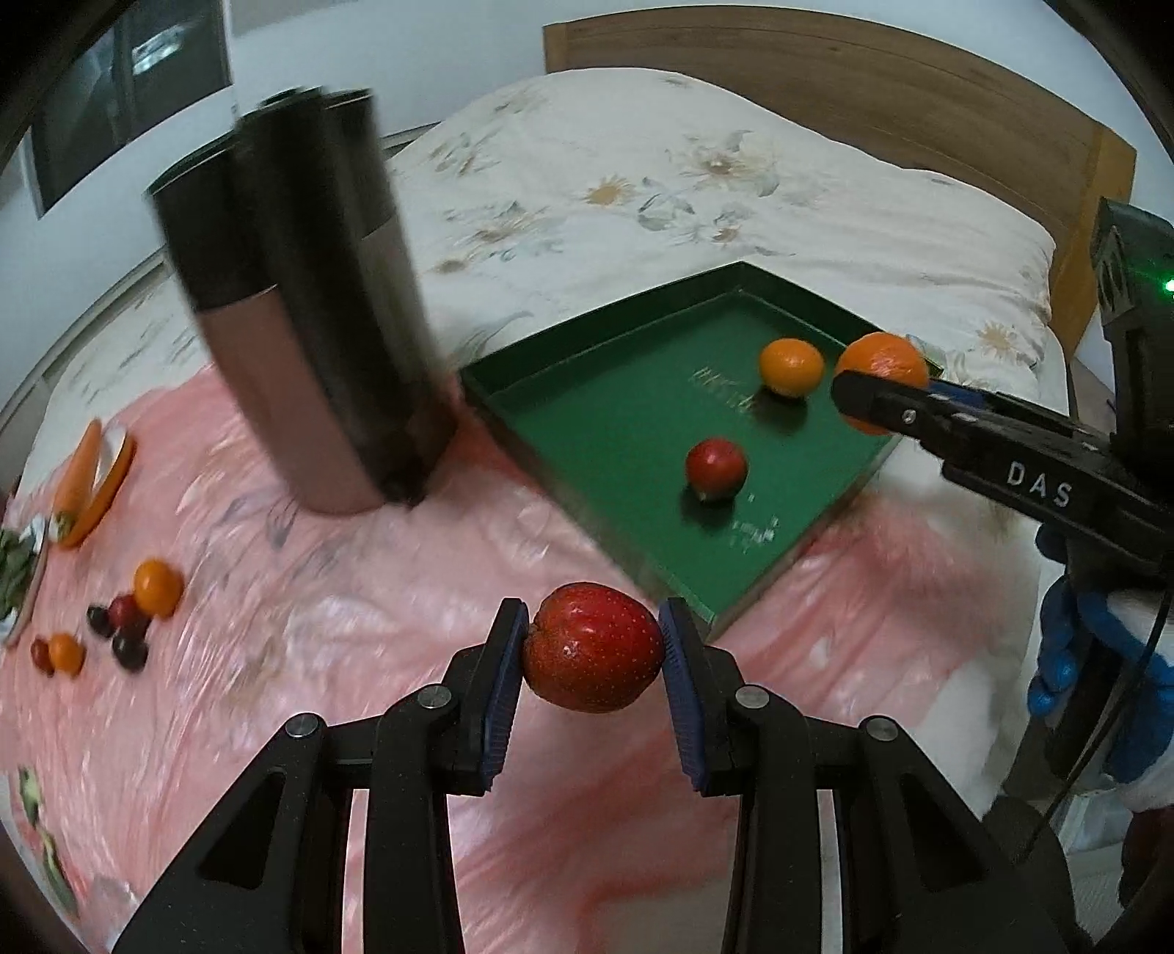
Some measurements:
the small red fruit span across - 32 mm
width across the red apple - 34 mm
measured depth of the red apple - 97 mm
range the tall dark bin at (309, 309) to the pink sheet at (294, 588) - 160 mm
